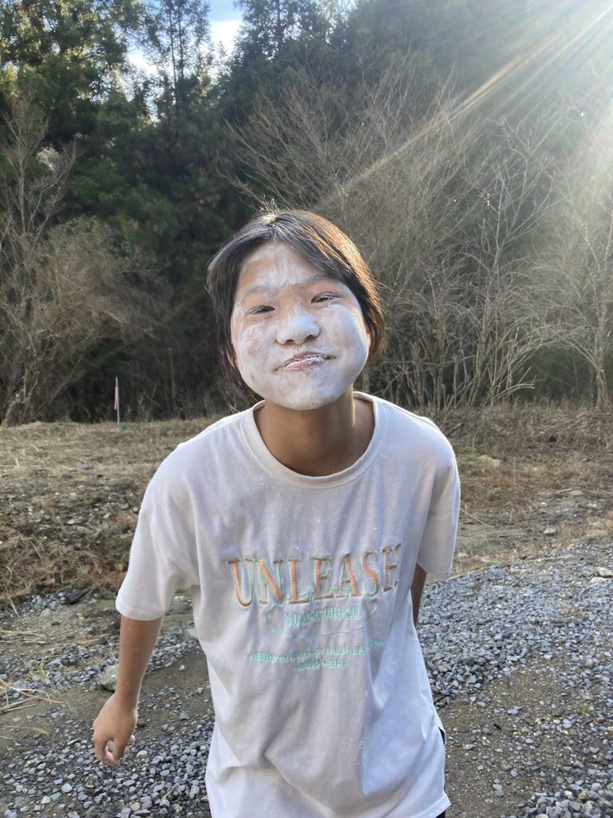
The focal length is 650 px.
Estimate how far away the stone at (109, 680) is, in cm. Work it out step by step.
Edge pixels: (116, 664), (106, 690)
Actual size ≈ 13.6 cm
Apparent size = √((116 − 106)² + (690 − 664)²) = 28 px
Distance = focal length × actual size / apparent size = 650 × 13.6 / 28 = 315.7 cm
